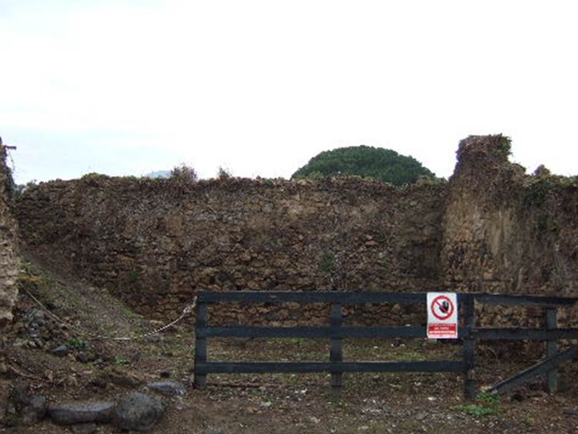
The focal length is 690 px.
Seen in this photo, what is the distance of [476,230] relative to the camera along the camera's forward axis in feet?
43.4

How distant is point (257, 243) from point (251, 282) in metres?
0.86

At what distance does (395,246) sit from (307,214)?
2.08m

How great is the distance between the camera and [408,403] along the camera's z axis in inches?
315

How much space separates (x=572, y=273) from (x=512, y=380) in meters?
2.17

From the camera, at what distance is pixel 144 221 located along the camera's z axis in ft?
50.6

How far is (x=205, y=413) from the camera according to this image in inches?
289

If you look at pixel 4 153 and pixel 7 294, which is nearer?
pixel 7 294

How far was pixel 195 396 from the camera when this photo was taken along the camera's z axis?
7817mm

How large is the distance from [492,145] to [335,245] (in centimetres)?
416

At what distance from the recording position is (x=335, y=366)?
806 centimetres

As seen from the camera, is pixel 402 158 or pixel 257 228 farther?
pixel 402 158

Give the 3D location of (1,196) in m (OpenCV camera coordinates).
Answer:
(-3.27, -0.23, 7.87)

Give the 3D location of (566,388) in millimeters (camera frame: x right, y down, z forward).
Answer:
(3519, 2177, 8649)

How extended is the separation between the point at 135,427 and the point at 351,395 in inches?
106

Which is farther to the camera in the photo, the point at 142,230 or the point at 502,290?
the point at 142,230

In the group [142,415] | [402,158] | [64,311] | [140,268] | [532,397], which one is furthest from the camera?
[402,158]

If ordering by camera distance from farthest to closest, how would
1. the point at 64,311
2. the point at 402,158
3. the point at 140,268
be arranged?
the point at 402,158
the point at 140,268
the point at 64,311

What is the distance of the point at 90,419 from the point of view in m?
6.96

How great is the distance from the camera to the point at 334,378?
26.6ft

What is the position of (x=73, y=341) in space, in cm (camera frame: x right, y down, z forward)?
(-294, 170, 933)

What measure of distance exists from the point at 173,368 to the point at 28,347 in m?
1.96

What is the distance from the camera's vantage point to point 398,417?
7.46 meters
